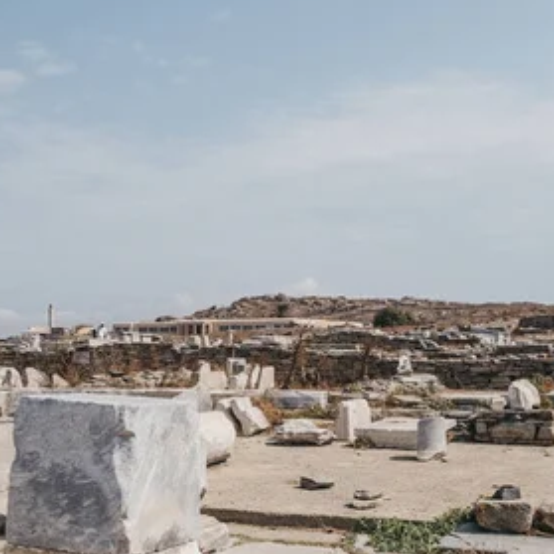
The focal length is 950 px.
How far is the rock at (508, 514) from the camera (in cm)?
639.5
